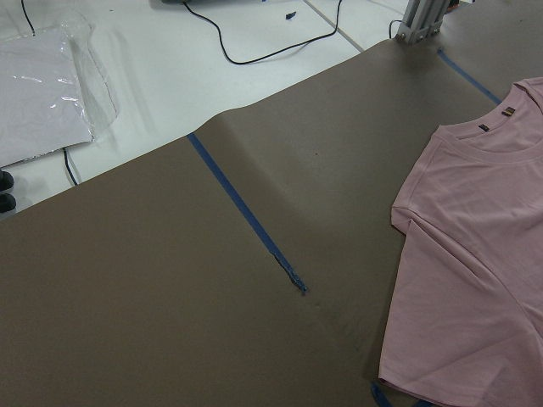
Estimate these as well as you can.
Input: Check: the point at (29,124) nearer than 80 centimetres to camera?
Options: Yes | No
Output: Yes
Input: Straight-line distance, the point at (29,124) to the point at (486,192)?
Options: 68 centimetres | 15 centimetres | 32 centimetres | 7 centimetres
Output: 68 centimetres
Input: Which sits closer to the camera, the point at (293,337) or the point at (486,192), in this frame?
Options: the point at (293,337) | the point at (486,192)
Output: the point at (293,337)
Input: i need the depth for the point at (290,172)
Options: 25 centimetres | 49 centimetres
Output: 49 centimetres
Input: what depth is the point at (256,123) at
Options: 52 centimetres | 20 centimetres | 32 centimetres
Output: 52 centimetres
Input: Give me the depth of the point at (307,231).
Options: 84 centimetres | 24 centimetres | 45 centimetres
Output: 45 centimetres
Input: What depth does the camera see the point at (523,292) at?
Options: 26 centimetres | 67 centimetres | 16 centimetres | 42 centimetres
Output: 42 centimetres
